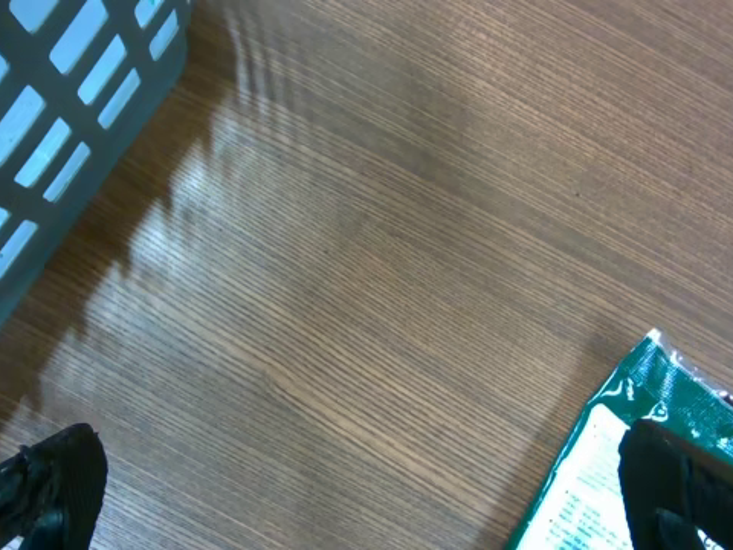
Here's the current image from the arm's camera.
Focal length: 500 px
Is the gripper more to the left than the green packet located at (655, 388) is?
yes

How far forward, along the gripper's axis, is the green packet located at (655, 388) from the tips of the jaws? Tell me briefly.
Approximately 12.8 cm.

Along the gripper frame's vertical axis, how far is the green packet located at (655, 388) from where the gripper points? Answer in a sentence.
The gripper should go 8.8 cm down.

